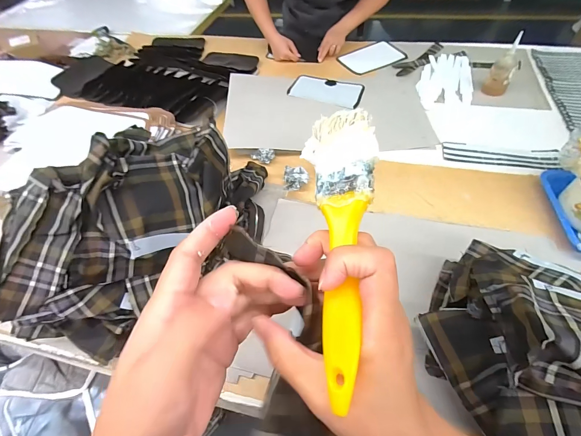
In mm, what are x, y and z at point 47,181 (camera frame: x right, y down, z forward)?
(-354, -53, 426)

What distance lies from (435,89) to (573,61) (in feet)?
1.542

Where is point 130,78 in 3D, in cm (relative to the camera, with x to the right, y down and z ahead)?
(-52.8, -46.1, 96.7)

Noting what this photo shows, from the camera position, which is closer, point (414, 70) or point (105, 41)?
point (414, 70)

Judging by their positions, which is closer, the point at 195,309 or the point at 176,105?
the point at 195,309

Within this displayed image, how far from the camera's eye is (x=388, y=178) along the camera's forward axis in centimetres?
70.0

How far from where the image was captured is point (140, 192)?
44.7cm

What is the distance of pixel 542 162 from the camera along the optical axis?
2.286 feet

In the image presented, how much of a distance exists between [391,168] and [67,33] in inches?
55.90

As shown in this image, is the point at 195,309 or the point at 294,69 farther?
the point at 294,69

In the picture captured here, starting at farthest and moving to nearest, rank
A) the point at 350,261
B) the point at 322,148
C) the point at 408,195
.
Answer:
the point at 408,195, the point at 322,148, the point at 350,261

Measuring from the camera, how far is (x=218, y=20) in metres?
1.294

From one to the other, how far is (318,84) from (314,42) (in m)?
0.438

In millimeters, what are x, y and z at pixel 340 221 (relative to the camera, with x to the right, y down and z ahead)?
(30, 2, 176)

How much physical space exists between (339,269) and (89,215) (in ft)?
1.227

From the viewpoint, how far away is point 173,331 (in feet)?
0.476

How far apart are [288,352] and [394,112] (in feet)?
2.774

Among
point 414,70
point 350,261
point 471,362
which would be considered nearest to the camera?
point 350,261

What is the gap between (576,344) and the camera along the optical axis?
25.6cm

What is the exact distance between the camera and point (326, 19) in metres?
1.111

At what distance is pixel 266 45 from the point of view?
3.573 ft

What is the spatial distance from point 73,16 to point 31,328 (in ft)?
6.421

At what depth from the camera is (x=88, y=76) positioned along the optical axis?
1.001m
